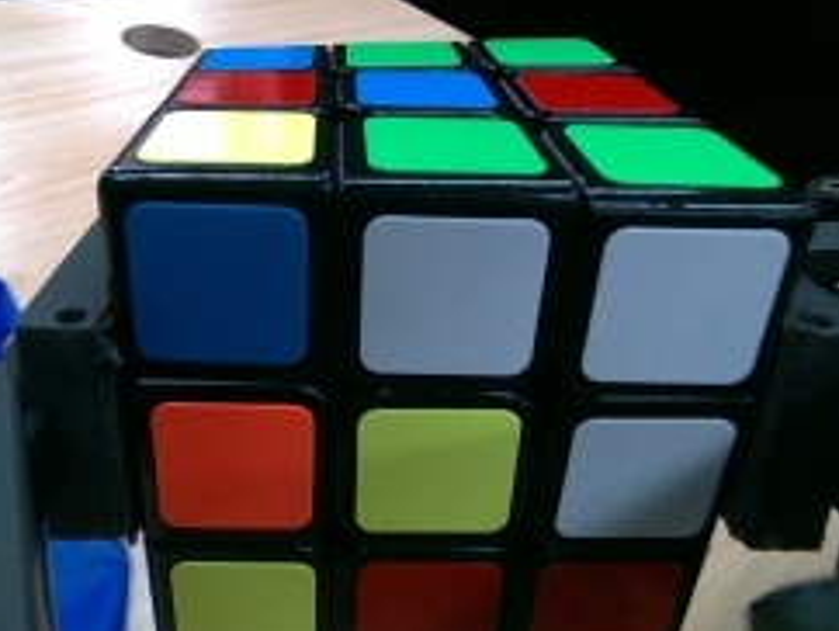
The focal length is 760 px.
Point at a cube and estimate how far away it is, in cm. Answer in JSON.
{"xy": [448, 341], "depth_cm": 6.9}
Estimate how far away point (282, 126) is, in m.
0.075
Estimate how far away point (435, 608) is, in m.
0.080
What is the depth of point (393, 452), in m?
0.074
